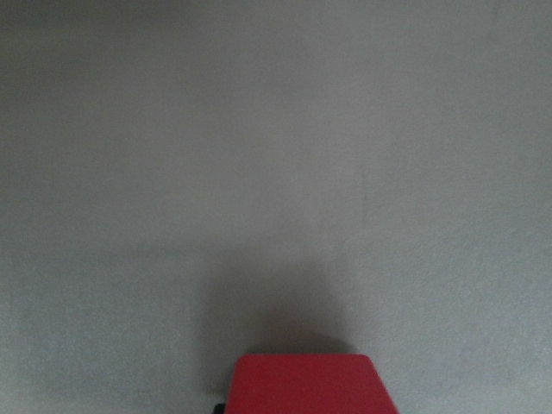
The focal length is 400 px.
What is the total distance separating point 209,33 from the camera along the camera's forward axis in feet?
0.48

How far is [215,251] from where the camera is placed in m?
0.15

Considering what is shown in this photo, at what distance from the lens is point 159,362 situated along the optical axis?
153 mm

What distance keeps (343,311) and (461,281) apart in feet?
0.16

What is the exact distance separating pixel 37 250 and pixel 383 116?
0.14m

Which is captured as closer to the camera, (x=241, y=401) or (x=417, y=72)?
(x=241, y=401)

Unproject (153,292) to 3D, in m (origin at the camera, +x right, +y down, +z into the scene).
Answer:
(-0.047, 0.032, 0.152)

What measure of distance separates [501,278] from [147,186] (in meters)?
0.14

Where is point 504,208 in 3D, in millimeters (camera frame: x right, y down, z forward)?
(89, 0, 155)

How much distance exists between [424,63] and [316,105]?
1.73 inches

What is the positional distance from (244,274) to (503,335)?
10.4cm

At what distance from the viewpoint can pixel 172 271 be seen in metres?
0.15

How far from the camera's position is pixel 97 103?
5.81 inches

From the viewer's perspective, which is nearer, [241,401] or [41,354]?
[241,401]

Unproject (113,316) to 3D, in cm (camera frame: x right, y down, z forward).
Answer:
(-6.1, 4.0, 15.1)

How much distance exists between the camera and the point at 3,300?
0.15 meters

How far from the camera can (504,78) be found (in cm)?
15.3

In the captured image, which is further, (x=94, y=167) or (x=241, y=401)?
(x=94, y=167)

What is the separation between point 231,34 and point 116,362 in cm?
13.0

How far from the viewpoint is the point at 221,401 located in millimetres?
154

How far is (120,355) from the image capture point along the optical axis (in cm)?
15.2
